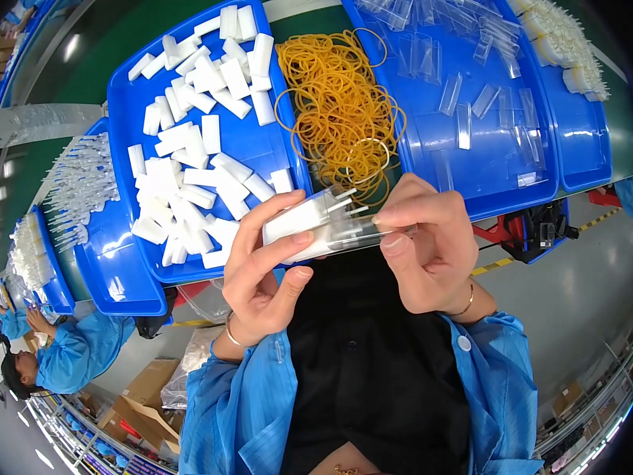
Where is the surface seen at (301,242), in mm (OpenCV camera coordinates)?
(-9, 3, 146)

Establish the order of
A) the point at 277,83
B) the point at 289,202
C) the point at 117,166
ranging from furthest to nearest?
the point at 117,166 > the point at 277,83 > the point at 289,202

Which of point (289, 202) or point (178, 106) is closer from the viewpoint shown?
point (289, 202)

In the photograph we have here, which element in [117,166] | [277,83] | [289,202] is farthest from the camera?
[117,166]

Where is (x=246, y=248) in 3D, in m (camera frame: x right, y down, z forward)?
(-0.053, 0.008, 0.178)

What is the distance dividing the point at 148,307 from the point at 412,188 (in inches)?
15.67

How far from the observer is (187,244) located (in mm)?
269

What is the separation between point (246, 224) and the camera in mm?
172

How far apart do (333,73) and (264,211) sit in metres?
0.149

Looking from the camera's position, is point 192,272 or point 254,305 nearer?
point 254,305

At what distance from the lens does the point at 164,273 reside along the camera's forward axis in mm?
286

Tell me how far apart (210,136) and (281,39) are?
13.4 centimetres

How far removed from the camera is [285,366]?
7.35 inches

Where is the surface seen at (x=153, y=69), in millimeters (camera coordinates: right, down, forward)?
(-206, -225, 205)

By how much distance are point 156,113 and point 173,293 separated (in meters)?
0.613

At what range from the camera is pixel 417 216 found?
118mm

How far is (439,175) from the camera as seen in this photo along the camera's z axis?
9.47 inches

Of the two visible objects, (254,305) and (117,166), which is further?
(117,166)

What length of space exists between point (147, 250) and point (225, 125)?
198 mm

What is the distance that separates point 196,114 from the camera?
23.1cm

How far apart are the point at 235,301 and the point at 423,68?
0.301 metres

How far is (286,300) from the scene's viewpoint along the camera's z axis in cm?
17.8

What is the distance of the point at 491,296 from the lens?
285 mm
